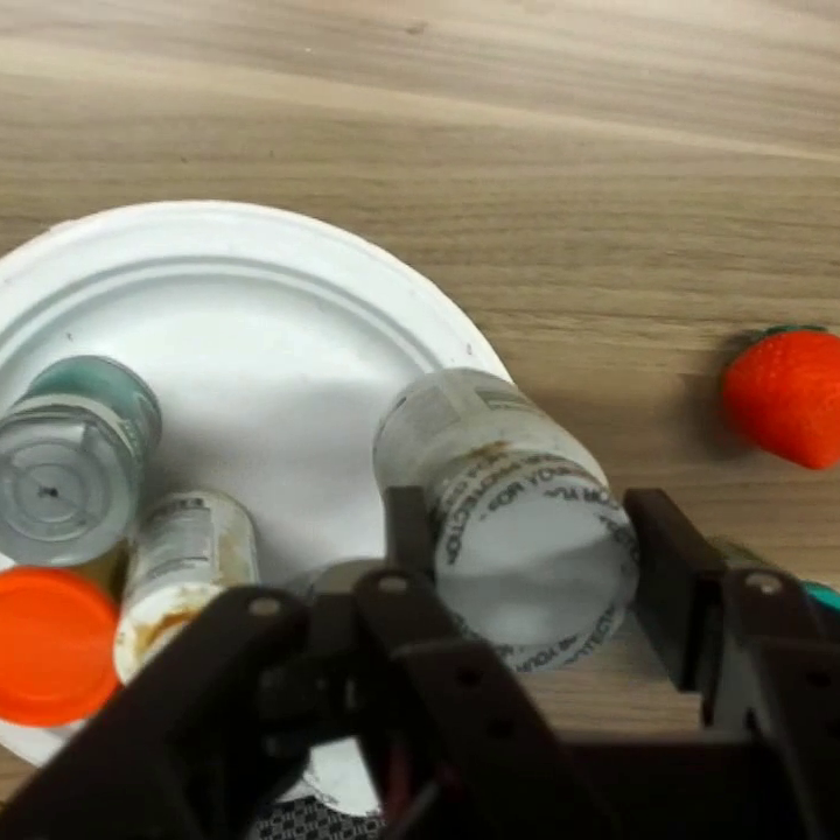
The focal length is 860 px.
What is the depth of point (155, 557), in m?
0.247
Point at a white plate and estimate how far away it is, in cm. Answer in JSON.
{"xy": [272, 322], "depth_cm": 28.1}
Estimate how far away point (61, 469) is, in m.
0.224
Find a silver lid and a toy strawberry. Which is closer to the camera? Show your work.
Silver lid: at (49, 470), depth ≈ 22.4 cm
Toy strawberry: at (796, 383), depth ≈ 27.0 cm
Depths: 22.4 < 27.0
Closer to the camera: silver lid
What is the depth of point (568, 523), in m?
0.154
